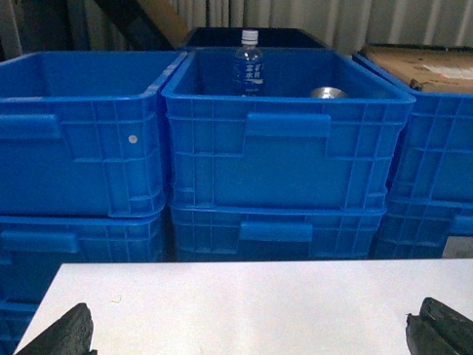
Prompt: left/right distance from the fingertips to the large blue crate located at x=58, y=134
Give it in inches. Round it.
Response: That's 8in to the left.

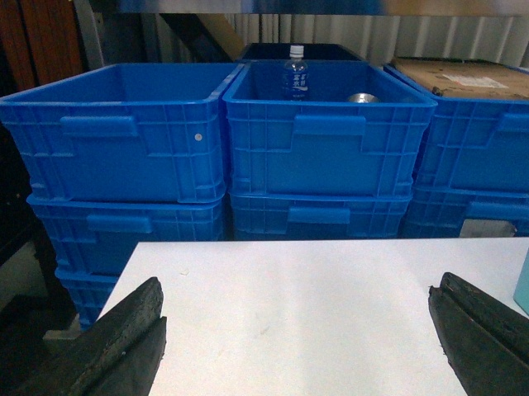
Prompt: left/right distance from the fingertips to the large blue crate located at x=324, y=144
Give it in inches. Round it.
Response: That's 3in to the right.

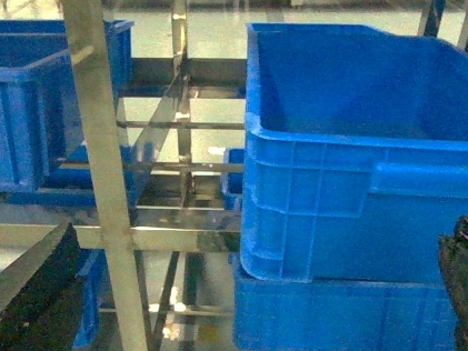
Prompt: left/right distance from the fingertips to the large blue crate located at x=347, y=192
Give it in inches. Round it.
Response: That's 4in to the right.

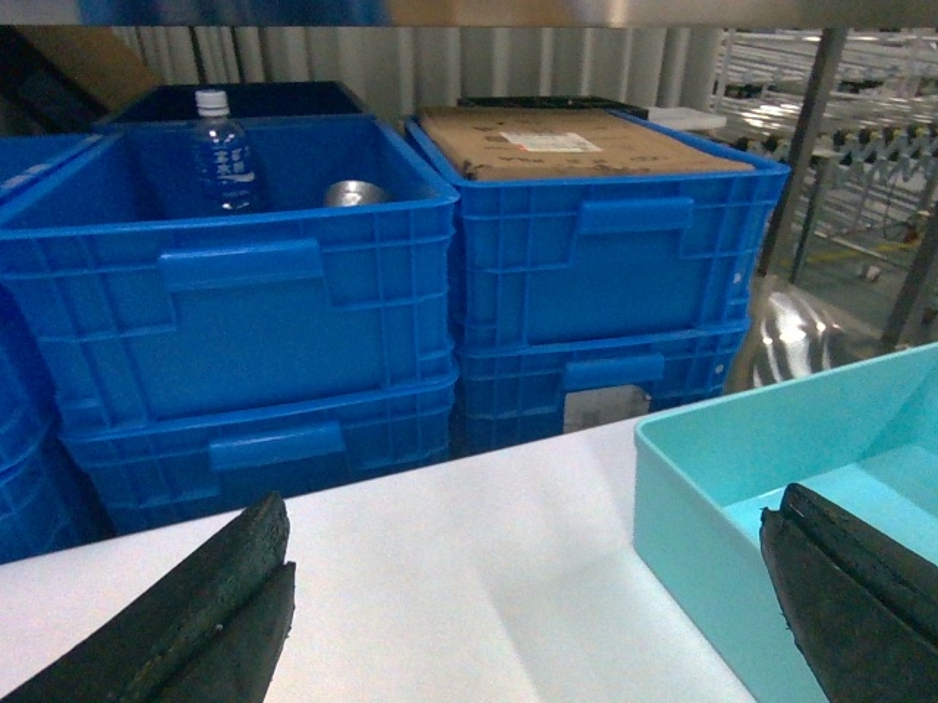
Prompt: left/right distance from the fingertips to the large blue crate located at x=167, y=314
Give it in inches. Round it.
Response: That's 9in to the left.

